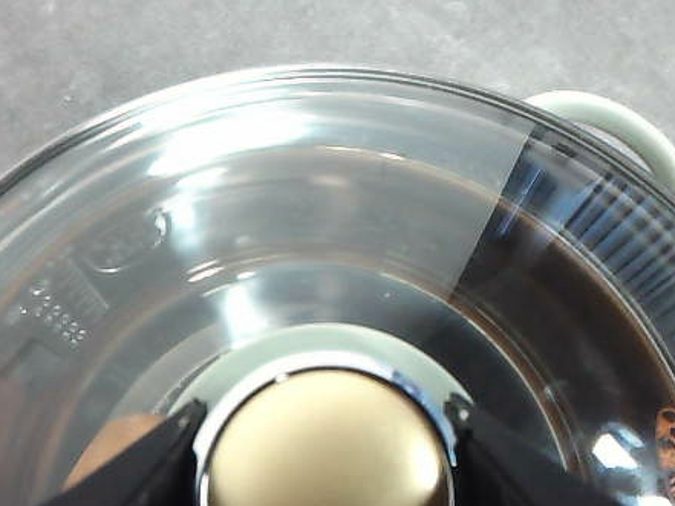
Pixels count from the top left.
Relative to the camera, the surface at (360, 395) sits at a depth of 11.0 centimeters.
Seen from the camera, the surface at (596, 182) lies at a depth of 18.3 centimeters.
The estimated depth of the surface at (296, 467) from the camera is 10.6 centimeters.
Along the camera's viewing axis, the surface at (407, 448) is 10.8 centimeters out.
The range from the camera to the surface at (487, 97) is 18.5 centimeters.
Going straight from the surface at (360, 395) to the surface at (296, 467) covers 1.5 centimeters.
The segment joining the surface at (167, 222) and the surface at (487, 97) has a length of 9.0 centimeters.
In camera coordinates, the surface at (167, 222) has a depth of 18.3 centimeters.
